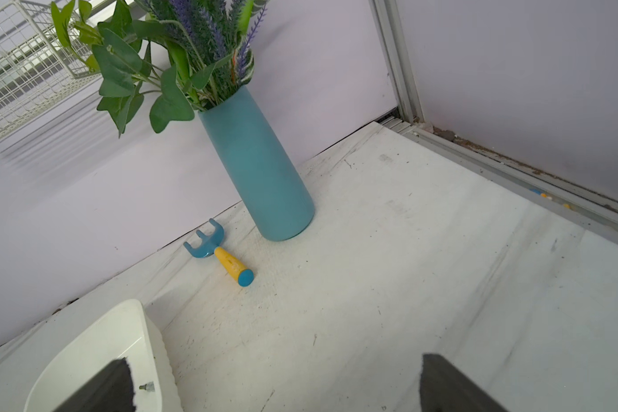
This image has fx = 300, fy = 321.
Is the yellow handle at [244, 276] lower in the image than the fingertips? no
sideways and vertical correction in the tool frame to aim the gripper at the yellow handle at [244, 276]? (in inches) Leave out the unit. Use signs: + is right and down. -1.7, 7.5
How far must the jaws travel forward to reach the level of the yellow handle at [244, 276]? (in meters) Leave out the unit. 0.274
